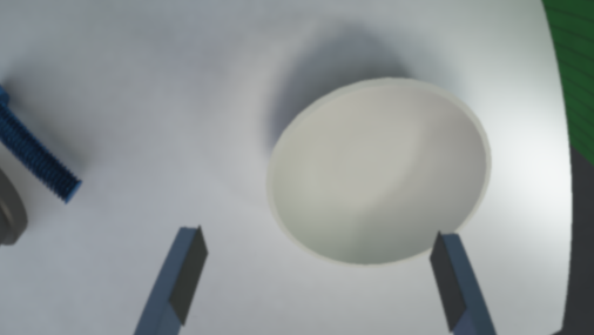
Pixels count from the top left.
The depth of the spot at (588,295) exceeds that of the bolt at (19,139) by 133 centimeters.
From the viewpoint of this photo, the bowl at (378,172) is 17 centimeters away.
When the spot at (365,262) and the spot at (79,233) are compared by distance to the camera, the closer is the spot at (365,262).
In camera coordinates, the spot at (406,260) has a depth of 17 centimeters.
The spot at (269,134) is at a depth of 16 centimeters.
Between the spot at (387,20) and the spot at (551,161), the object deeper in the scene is the spot at (551,161).
